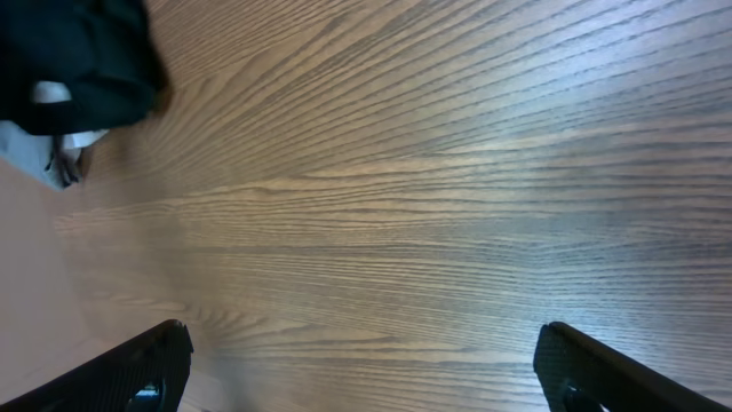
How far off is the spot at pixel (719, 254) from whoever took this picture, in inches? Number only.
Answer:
7.9
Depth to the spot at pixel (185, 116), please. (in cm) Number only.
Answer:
43.5
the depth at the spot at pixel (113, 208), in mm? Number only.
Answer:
605
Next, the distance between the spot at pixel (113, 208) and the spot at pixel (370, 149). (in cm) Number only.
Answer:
51.3
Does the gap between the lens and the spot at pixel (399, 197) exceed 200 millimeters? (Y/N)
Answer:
Y
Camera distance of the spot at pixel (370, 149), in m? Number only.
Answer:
0.308
